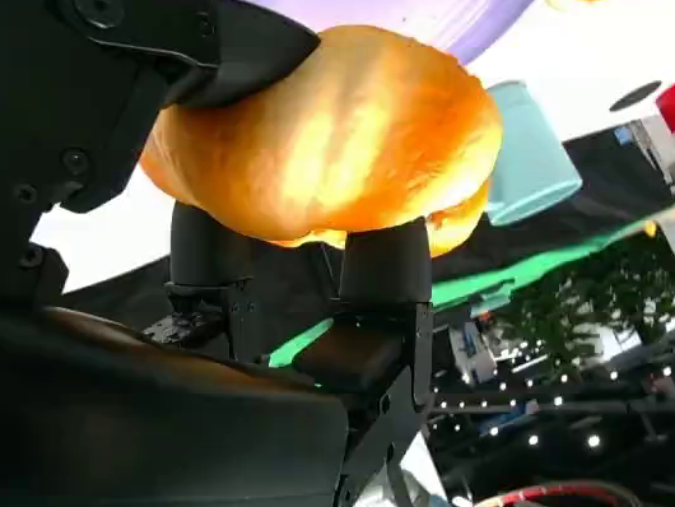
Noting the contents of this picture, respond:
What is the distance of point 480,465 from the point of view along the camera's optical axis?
5.286m

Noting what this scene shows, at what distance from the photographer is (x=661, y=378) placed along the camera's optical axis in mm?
4719

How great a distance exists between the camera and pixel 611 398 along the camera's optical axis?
5.102 metres

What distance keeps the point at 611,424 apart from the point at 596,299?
6.296ft

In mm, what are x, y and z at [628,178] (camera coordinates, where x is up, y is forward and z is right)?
(144, 941, 560)

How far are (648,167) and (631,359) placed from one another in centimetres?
459.1

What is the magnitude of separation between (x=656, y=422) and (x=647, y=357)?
738 millimetres

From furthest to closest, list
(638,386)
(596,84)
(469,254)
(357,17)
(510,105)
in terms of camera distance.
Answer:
(638,386) > (469,254) > (596,84) > (510,105) > (357,17)

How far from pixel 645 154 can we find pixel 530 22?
2.626 ft

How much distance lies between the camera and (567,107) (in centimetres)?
50.2

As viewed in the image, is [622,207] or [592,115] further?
[622,207]

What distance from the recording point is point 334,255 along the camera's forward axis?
2.830 ft

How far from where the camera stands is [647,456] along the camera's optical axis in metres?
4.635

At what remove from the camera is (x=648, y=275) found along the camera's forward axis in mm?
3818

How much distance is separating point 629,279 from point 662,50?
13.205 feet

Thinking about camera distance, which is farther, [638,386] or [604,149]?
[638,386]

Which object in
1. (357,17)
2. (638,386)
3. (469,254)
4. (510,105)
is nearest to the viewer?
(357,17)

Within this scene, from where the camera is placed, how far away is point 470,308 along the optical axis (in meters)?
1.381

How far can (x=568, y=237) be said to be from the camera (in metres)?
0.901

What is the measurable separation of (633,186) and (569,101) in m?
0.564

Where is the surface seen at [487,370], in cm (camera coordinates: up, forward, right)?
(-127.4, 533.6, 163.1)

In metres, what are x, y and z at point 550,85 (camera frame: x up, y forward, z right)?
(0.147, 0.434, 0.186)

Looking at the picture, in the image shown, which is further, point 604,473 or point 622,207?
point 604,473
